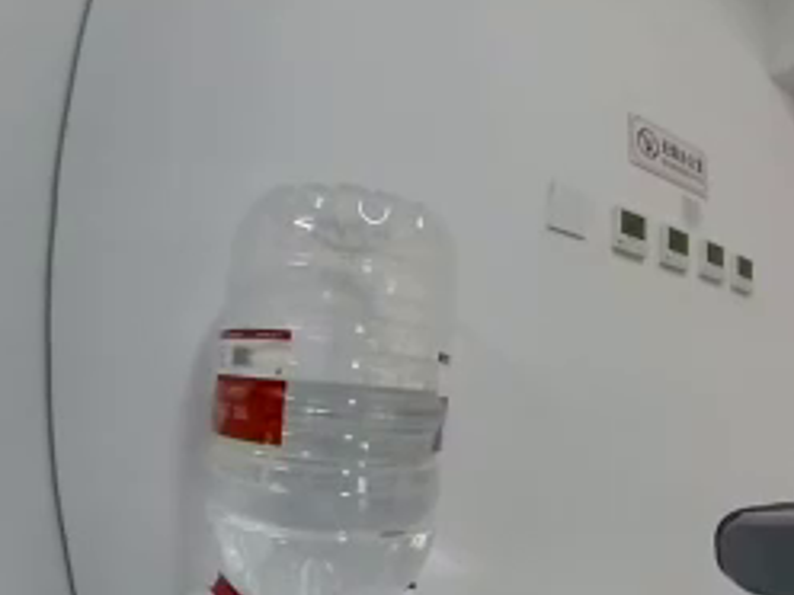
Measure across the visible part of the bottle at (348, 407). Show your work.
Physical span ~ 23.3 cm
Opposite edges: (212, 396), (448, 416)
Span in pixels = sqrt((448 - 212)**2 + (416 - 396)**2) = 237 px
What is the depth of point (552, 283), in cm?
84.0
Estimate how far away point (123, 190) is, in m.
0.542
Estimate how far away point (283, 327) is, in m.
0.423
